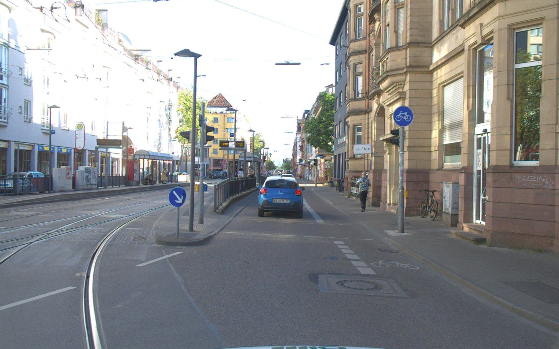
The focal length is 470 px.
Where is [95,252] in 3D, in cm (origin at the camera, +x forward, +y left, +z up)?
(814, 326, -134)

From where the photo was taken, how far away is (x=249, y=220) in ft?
49.6

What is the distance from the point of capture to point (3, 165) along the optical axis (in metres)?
38.7

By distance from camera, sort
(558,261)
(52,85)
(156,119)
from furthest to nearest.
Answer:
1. (156,119)
2. (52,85)
3. (558,261)

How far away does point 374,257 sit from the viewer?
8.34 metres

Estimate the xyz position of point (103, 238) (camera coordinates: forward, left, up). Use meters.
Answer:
(9.52, 3.66, -1.30)

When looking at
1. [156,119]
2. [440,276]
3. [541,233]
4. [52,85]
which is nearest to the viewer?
[440,276]

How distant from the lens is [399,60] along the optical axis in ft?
61.9

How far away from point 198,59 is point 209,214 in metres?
5.61

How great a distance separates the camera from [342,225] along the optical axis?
14323 mm

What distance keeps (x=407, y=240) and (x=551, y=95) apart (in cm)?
426

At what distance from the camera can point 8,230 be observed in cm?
1088

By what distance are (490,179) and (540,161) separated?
49.2 inches

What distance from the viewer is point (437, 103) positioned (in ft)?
58.6

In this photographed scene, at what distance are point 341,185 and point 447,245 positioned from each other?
31.9 m

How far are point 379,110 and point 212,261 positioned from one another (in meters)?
18.8

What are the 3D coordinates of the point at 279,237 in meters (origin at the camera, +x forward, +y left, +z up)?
(10.81, 0.10, -1.44)

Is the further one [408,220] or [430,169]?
[430,169]

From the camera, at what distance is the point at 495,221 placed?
10660 mm

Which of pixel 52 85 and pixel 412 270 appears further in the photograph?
pixel 52 85

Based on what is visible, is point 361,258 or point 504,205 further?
point 504,205

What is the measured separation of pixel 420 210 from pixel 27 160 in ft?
121

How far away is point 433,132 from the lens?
18.2m
